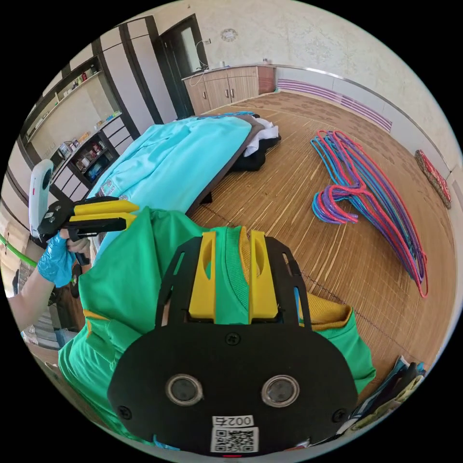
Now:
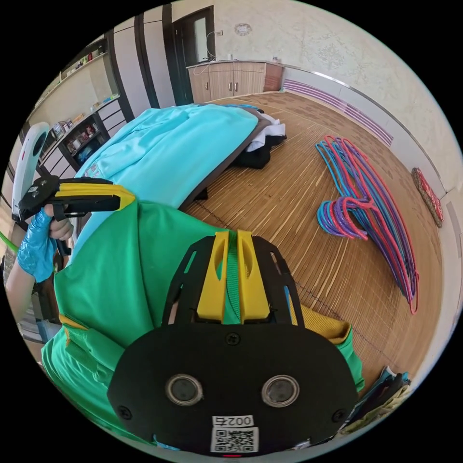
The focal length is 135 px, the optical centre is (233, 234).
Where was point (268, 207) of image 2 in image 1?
[265, 204]
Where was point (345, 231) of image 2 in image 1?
[336, 217]
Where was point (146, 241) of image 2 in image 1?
[162, 240]
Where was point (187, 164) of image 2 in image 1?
[192, 174]
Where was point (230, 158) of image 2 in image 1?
[228, 165]
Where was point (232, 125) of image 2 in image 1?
[227, 135]
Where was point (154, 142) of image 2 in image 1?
[162, 157]
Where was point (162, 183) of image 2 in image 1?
[172, 192]
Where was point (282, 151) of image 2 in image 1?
[277, 151]
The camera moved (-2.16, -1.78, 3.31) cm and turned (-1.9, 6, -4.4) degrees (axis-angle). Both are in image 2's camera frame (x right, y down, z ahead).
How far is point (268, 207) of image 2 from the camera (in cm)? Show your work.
Match in image 1: (265, 204)
Lens distortion: small
With the camera's turn undone = (265, 204) rotated by (1.9, -6, 4.4) degrees = (253, 202)
Disparity in x = 253 - 268 = -15 px
Pixels from centre = 253 - 233 = 20 px
Depth = (focal length · move right - pixels from centre · move ahead) / disparity = (135 · (-2.16) - 20 · 3.31) / (-15) = (-291.6 - 66.2) / (-15) = -357.8 / (-15) = 23.9 cm
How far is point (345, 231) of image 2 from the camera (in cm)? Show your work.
Match in image 1: (336, 217)
Lens distortion: too large to triangulate
Estimated depth ≈ 15.9 cm
